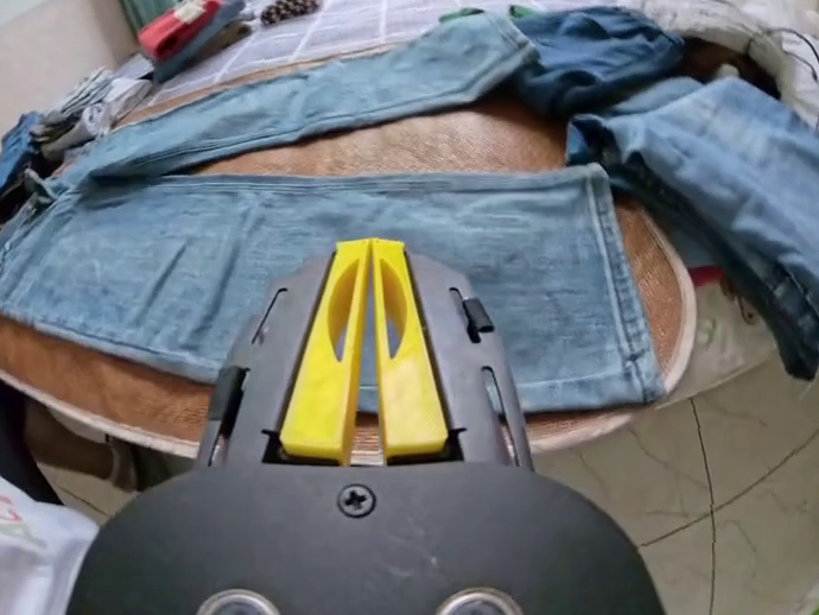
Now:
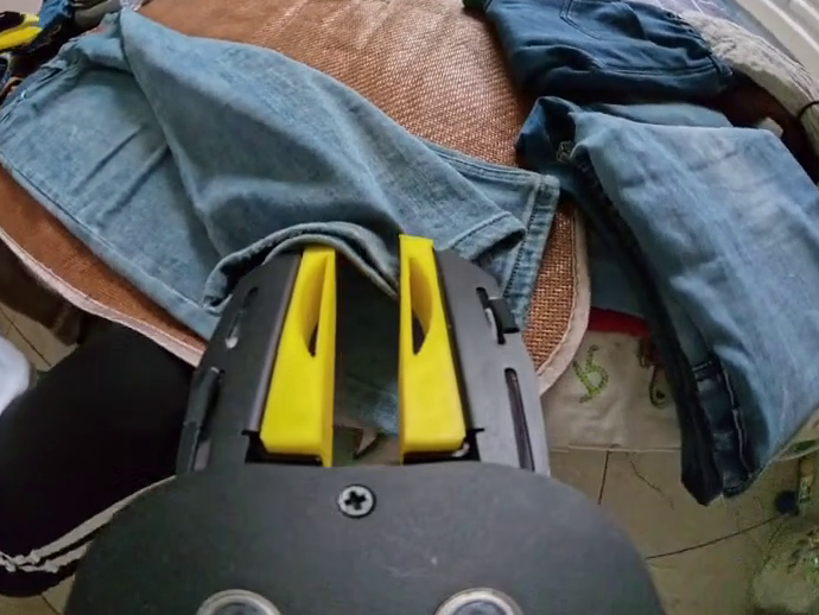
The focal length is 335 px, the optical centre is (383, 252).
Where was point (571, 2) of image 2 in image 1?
[540, 26]
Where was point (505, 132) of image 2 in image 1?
[550, 157]
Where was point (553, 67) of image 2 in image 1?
[567, 90]
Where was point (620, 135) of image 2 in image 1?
[651, 131]
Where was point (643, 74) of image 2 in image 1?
[627, 70]
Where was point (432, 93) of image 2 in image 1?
[472, 140]
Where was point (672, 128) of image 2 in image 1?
[668, 107]
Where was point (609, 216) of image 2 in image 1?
[662, 196]
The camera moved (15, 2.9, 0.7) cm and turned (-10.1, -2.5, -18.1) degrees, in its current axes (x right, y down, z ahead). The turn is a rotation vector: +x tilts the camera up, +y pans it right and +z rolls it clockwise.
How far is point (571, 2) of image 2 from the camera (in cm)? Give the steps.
Match in image 1: (540, 26)
Lens distortion: too large to triangulate
Estimated depth ≈ 46.4 cm
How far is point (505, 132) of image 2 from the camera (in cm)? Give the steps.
Match in image 1: (550, 157)
Lens distortion: too large to triangulate
Estimated depth ≈ 40.8 cm
